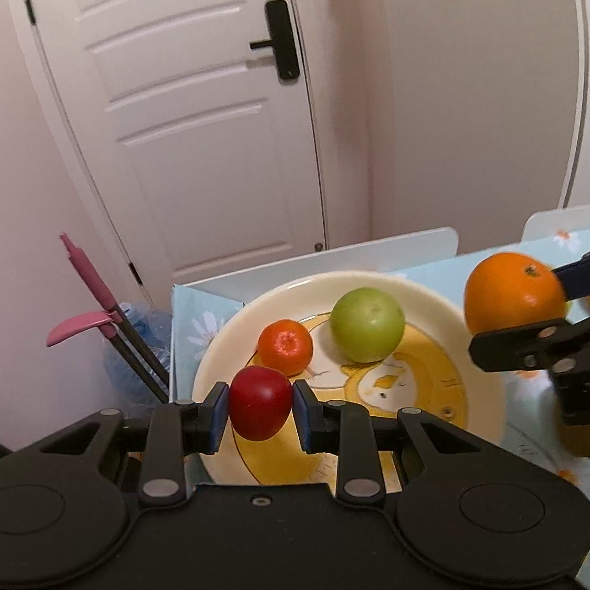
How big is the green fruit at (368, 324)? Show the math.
Actual span ≈ 5.2 cm
Edge pixels: (330, 332), (405, 317)
Span in the image = √((405 - 330)² + (332 - 317)²) = 76 px
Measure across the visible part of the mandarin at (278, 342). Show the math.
Actual span ≈ 3.9 cm
Edge pixels: (260, 335), (311, 357)
Span in the image = √((311 - 260)² + (357 - 335)²) = 56 px
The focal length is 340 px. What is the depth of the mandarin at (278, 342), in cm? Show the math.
Depth = focal length × actual span / span in the image = 340 × 3.9 / 56 = 23.7 cm
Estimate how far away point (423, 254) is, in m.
0.295
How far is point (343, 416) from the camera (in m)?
0.096
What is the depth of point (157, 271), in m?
1.293
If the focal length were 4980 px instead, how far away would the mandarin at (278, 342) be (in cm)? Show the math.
Depth = focal length × actual span / span in the image = 4980 × 3.9 / 56 = 346.8 cm
